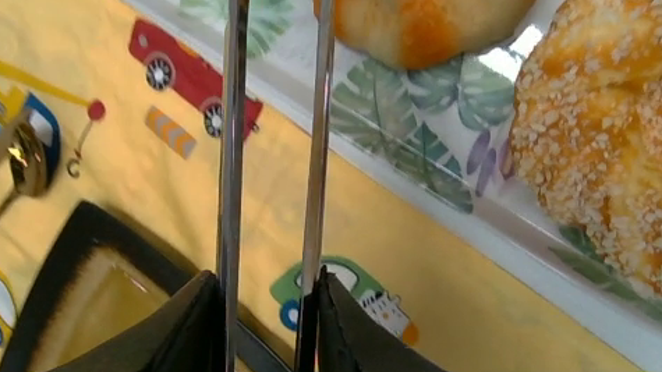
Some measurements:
A box must be placed so both the thin metal utensil at (305, 371) and the bread at (623, 131) are to its right in the image. Which one should it sit just beside, the thin metal utensil at (305, 371) or the bread at (623, 131)?
The thin metal utensil.
If y counts upward from the bottom of the image, does min(y of the bread at (623, 131), y of the thin metal utensil at (305, 371)) equal the y of the bread at (623, 131)?
No.
Splitting the image with a vertical line between the thin metal utensil at (305, 371) and the bread at (623, 131), is the bread at (623, 131) in the right or left part?
Right.
Which of the bread at (623, 131) or the thin metal utensil at (305, 371) would a wiper moving downward from the image's top border reach sooner?
The bread.
If this image were projected onto a see-through screen, is the plate at (103, 277) on the right or left for viewers behind the screen?
Right.
